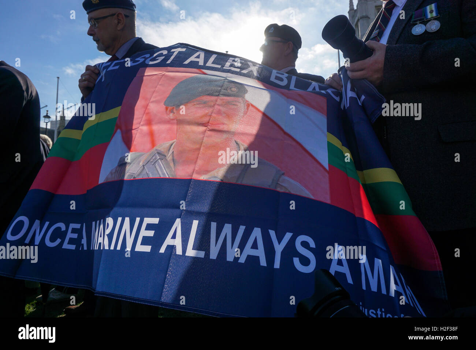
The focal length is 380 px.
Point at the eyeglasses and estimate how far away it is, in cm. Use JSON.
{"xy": [95, 20], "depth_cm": 134.1}
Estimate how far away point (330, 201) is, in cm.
80.7
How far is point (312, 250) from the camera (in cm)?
73.9
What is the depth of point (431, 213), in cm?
84.0
